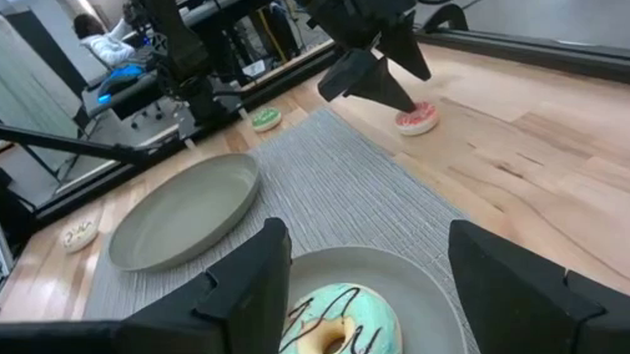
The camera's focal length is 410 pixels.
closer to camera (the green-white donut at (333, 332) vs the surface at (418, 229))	The green-white donut at (333, 332).
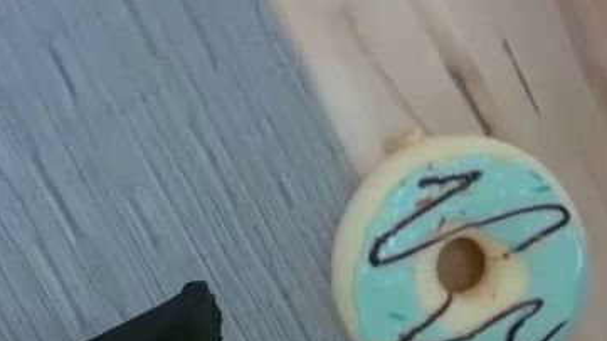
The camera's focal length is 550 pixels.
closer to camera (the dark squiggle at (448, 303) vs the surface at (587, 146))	The dark squiggle at (448, 303).
